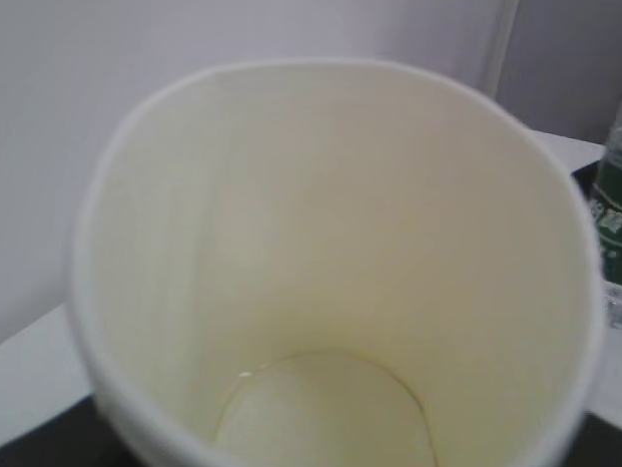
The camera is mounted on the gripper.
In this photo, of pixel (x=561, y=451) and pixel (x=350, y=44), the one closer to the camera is pixel (x=561, y=451).
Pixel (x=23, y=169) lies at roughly thirty-three centimetres from the camera.
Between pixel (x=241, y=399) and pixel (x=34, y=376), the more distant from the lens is pixel (x=34, y=376).
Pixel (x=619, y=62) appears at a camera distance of one hundred eleven centimetres.
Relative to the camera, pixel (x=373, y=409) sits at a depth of fourteen centimetres.
